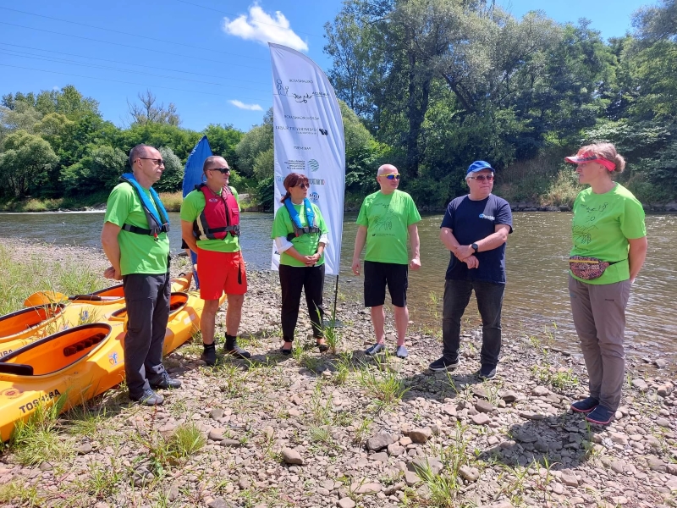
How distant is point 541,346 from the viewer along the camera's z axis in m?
4.84

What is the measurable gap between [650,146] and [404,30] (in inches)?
634

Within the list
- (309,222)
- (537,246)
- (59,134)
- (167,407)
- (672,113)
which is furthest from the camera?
(59,134)

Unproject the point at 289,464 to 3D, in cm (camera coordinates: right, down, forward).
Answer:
(-29, 127, 252)

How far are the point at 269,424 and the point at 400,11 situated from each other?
28692 mm

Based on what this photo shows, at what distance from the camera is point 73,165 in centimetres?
4494

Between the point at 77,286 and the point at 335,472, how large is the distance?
5.71 m

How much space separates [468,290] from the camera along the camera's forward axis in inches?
147

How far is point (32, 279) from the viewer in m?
7.09

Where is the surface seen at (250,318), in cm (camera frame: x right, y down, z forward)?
(-120, 89, 573)

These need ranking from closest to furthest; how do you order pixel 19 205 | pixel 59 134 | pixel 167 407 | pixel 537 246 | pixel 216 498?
pixel 216 498 < pixel 167 407 < pixel 537 246 < pixel 19 205 < pixel 59 134

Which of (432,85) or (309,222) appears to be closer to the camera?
(309,222)

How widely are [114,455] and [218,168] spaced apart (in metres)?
2.24

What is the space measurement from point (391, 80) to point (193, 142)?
1147 inches

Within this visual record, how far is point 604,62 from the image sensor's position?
3052 centimetres

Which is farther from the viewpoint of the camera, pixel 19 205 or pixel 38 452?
pixel 19 205

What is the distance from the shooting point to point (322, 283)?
14.4 ft

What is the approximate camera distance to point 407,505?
2.17 metres

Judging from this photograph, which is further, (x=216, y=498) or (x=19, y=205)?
(x=19, y=205)

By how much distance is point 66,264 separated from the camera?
923 cm

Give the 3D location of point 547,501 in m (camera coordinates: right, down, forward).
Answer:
(1.11, 1.31, 2.20)

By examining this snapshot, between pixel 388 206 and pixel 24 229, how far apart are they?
25089 millimetres

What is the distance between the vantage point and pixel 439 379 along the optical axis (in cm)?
373
